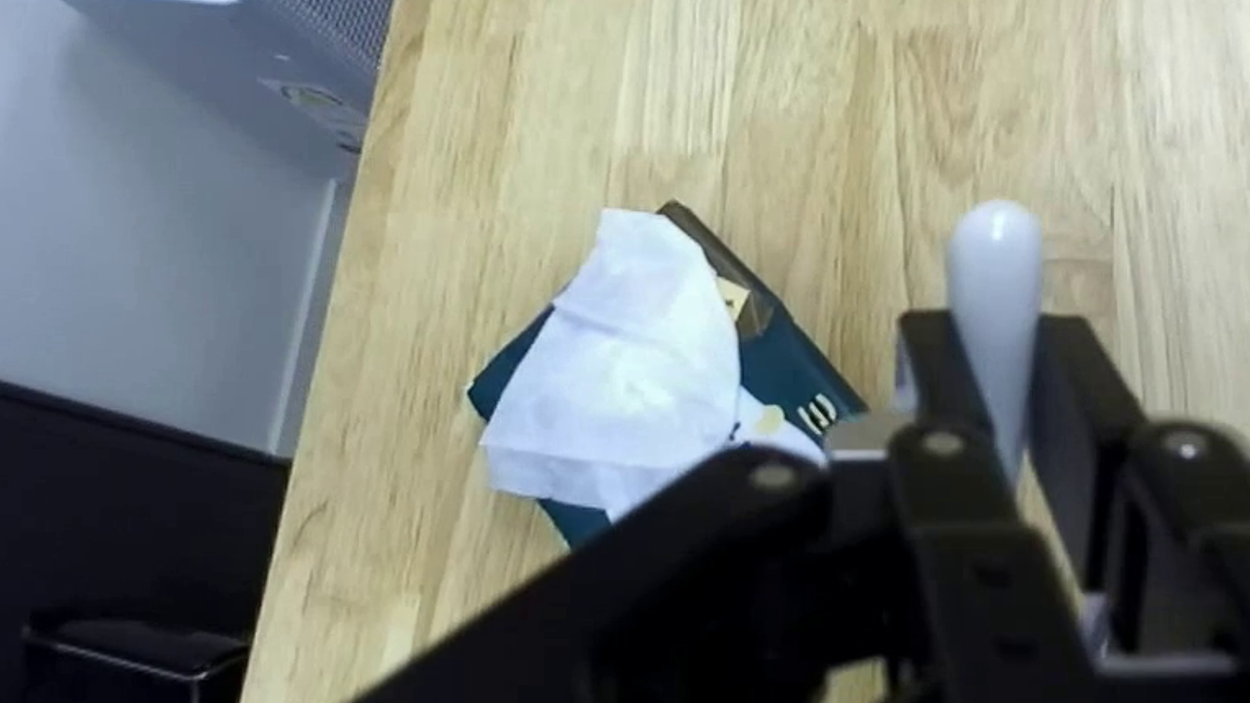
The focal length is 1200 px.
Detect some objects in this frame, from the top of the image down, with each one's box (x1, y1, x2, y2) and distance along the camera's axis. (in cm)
- dark green box: [467, 202, 865, 546], 42.8 cm
- white tissue: [482, 210, 821, 519], 43.1 cm

